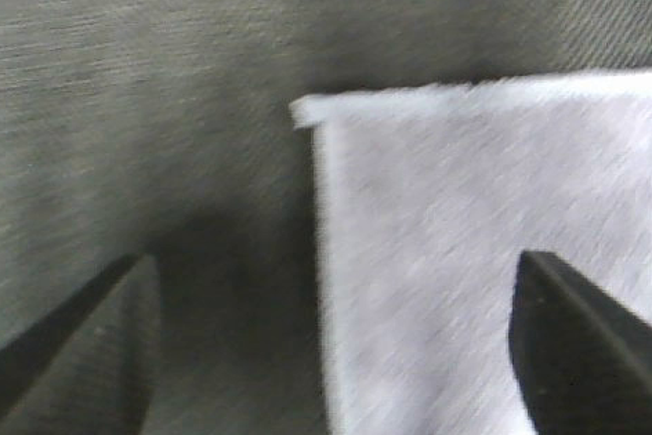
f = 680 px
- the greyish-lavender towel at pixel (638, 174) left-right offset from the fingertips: right 7.5 cm
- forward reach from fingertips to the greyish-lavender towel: 4.8 cm
